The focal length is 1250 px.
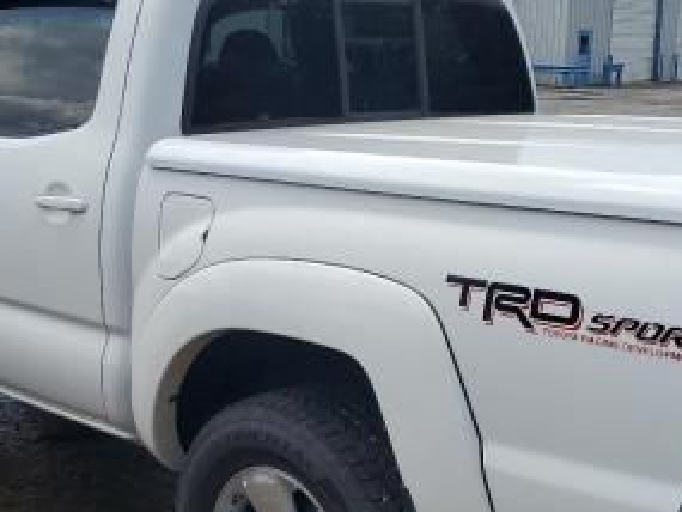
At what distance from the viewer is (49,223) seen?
12.1 feet

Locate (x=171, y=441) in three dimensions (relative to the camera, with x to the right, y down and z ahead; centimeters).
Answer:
(-47, 52, 347)

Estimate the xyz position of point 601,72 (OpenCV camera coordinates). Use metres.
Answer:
(8.60, -6.01, 41.13)

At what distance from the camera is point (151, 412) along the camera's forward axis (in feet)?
11.1

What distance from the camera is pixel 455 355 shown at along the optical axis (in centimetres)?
255

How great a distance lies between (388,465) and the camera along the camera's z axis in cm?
285

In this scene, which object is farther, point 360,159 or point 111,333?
point 111,333

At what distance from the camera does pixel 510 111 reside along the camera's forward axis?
15.9 feet

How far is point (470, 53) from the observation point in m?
4.64

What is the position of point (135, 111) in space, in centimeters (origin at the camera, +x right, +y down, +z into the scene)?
(-56, -39, 347)

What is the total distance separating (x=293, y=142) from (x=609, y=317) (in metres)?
1.24

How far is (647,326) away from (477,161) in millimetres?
622

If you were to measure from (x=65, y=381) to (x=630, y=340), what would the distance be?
2017 mm

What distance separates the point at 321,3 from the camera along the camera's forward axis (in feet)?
13.1

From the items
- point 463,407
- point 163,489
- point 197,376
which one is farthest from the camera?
point 163,489

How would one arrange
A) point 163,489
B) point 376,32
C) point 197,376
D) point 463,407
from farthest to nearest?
point 163,489, point 376,32, point 197,376, point 463,407

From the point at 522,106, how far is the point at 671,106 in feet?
89.8

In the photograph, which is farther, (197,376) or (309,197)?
(197,376)

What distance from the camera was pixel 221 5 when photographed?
3649 millimetres

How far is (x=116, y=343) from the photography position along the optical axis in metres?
3.57

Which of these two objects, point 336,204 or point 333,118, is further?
point 333,118

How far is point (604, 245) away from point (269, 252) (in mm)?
919

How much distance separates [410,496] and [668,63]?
43797 millimetres
